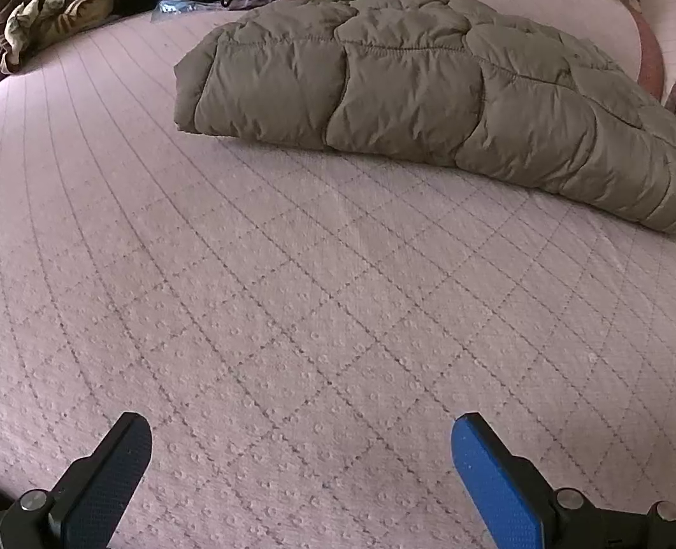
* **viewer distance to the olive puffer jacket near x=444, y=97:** 26 cm
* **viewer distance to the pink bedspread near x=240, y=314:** 22 cm
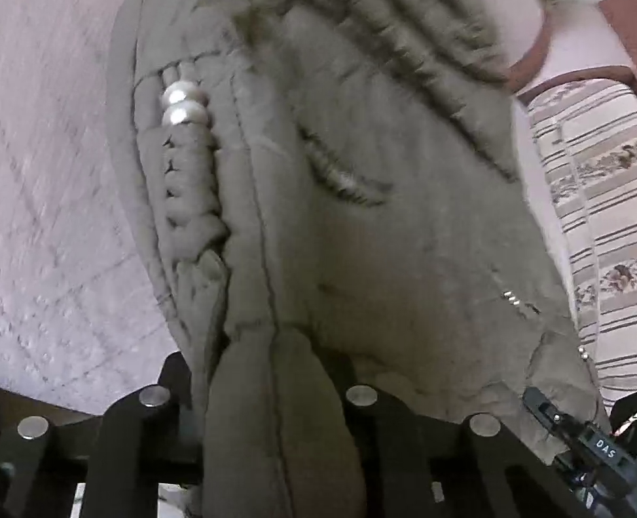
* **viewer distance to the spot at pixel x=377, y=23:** 29 cm
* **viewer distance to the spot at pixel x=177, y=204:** 11 cm
